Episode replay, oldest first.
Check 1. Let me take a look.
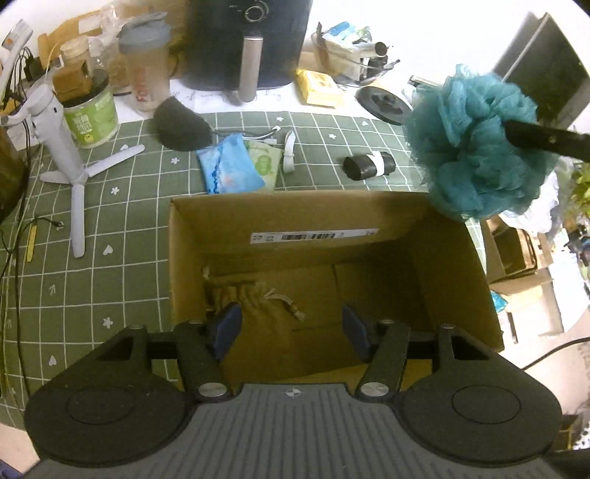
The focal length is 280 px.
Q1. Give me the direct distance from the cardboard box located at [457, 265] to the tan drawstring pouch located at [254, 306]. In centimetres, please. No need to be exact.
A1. about 23 cm

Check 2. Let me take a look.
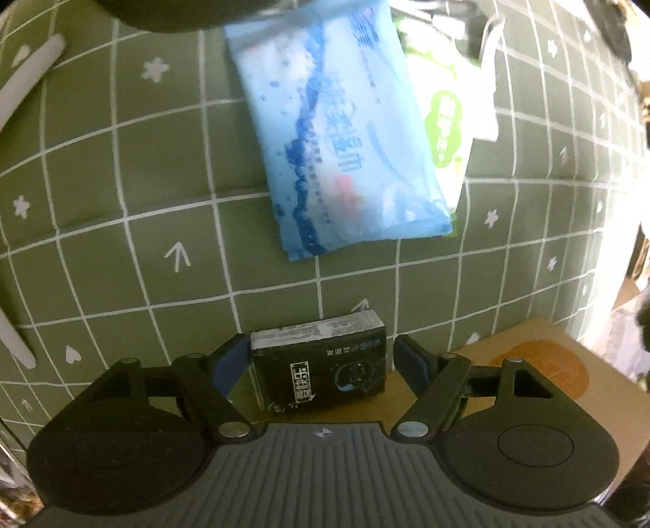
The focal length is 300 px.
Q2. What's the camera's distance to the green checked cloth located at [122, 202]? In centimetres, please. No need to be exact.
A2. about 12 cm

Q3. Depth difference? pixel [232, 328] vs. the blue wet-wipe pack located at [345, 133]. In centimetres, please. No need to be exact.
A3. about 5 cm

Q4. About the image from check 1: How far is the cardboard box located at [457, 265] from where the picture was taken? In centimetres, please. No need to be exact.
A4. about 24 cm

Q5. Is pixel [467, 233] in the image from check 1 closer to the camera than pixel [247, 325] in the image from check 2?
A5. no

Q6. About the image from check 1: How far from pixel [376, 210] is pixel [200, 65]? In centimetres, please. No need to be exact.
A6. about 45 cm

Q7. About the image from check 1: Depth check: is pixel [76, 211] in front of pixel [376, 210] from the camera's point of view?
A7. no

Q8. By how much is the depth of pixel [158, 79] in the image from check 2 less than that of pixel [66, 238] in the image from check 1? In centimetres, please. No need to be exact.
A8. 19 cm

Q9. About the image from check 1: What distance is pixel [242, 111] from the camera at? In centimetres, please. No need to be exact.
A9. about 48 cm

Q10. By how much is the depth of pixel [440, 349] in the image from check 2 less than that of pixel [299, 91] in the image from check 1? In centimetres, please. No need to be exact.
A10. 34 cm

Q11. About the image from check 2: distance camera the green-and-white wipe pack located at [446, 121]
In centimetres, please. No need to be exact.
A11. about 13 cm

